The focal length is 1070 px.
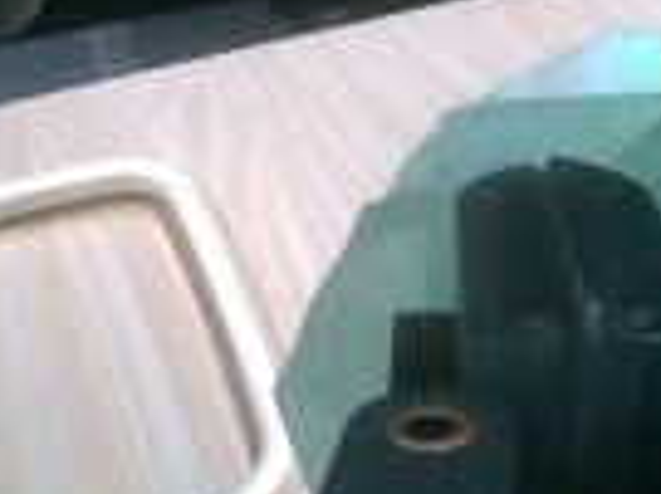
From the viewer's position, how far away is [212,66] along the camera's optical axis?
1.480 feet

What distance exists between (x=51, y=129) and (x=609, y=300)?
348 millimetres

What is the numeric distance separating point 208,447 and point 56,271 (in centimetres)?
9.2

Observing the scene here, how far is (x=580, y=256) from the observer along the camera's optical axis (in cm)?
11.7

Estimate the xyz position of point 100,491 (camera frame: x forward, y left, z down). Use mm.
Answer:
(310, 63, 68)

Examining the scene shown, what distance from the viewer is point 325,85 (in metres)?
0.439

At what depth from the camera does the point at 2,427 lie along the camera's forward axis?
1.073 ft

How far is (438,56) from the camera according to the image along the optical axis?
451 mm

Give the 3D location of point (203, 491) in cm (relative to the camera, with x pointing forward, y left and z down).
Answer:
(30.8, 3.4, 6.8)

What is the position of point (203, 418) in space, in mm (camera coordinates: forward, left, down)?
(325, 36, 50)

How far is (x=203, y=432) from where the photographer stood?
321 millimetres

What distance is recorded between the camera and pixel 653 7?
47.3cm

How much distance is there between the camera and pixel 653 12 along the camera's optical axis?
468mm

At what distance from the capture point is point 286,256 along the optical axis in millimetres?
371

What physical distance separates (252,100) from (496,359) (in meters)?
0.341
